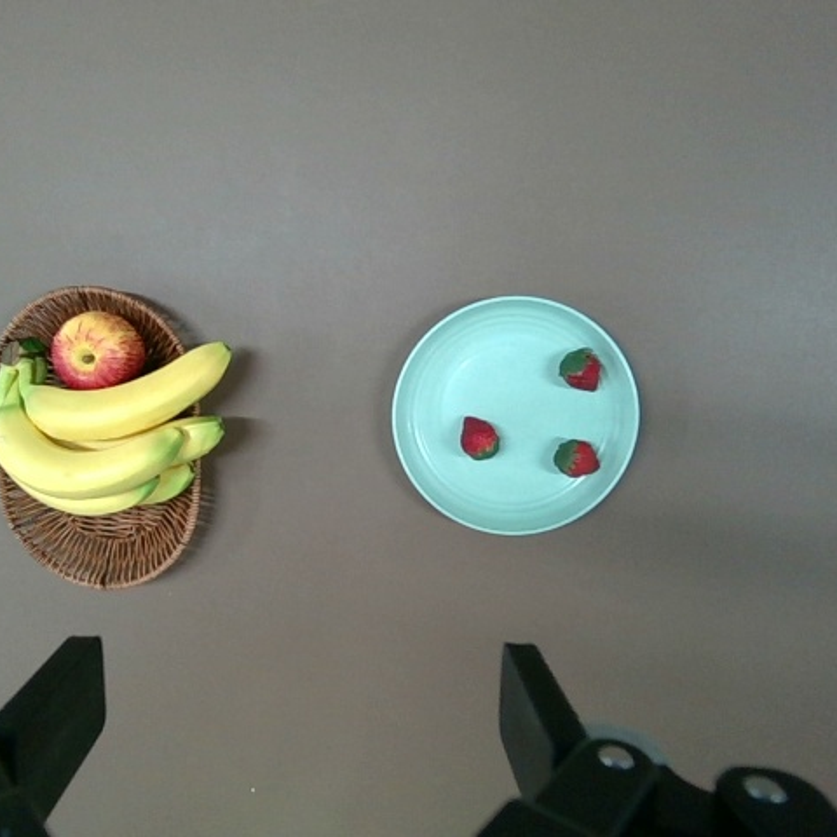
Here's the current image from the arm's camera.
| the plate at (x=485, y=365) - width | 0.199 m |
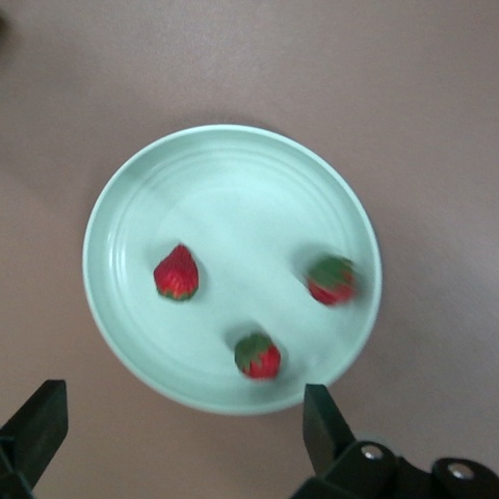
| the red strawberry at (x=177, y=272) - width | 0.032 m |
